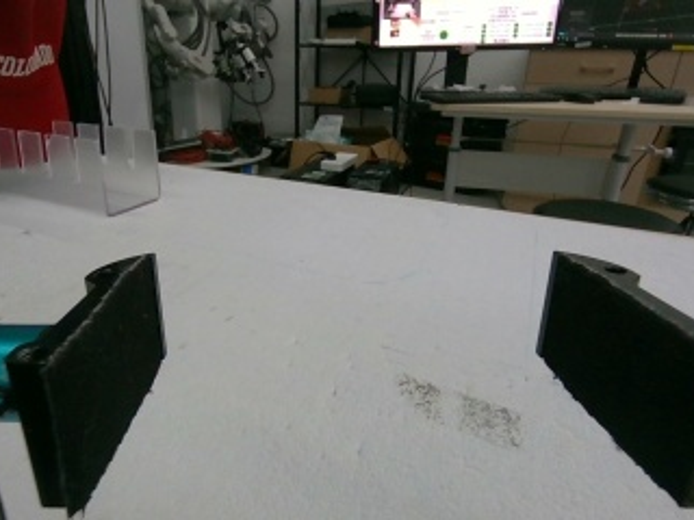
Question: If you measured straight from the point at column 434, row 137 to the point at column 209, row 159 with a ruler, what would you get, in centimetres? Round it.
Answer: 143 cm.

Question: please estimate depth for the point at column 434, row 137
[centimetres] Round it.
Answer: 287 cm.

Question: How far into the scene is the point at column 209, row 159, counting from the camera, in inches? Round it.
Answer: 119 in.

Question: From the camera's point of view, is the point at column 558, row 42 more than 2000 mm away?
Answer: No.

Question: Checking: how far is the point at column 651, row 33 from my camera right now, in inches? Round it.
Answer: 62 in.

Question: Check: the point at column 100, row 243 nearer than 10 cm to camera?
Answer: No.

